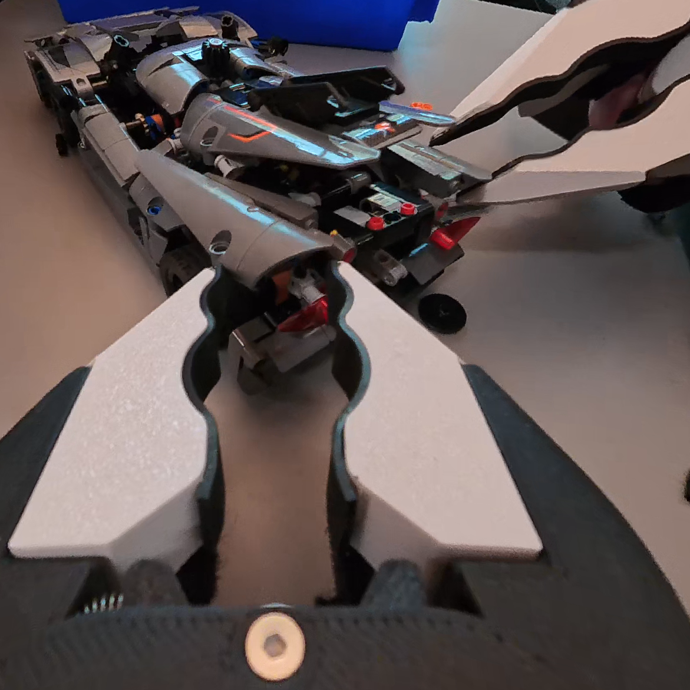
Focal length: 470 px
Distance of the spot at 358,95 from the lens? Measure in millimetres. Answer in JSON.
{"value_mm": 195}
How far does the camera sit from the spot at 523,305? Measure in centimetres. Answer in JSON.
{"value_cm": 26.0}
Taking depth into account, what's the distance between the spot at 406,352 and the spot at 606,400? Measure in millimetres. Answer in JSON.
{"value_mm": 174}
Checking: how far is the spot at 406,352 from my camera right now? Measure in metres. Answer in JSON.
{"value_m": 0.100}
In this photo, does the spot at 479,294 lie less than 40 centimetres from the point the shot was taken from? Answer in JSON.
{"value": true}
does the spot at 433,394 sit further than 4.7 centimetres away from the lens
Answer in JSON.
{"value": true}
